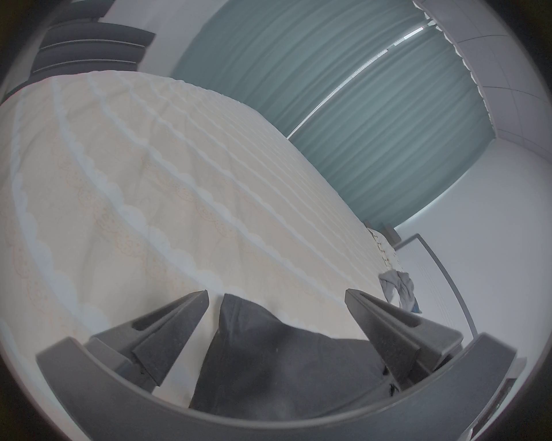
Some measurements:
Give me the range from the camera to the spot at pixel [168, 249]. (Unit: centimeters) 10.5 centimeters
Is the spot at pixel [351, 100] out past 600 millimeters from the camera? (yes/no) Yes
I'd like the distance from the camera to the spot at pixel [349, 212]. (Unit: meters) 1.048 meters
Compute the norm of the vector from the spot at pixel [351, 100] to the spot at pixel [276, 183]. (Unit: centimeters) 141.2 centimeters
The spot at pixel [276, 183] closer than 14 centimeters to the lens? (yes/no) No
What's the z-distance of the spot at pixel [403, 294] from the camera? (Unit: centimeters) 49.2 centimeters
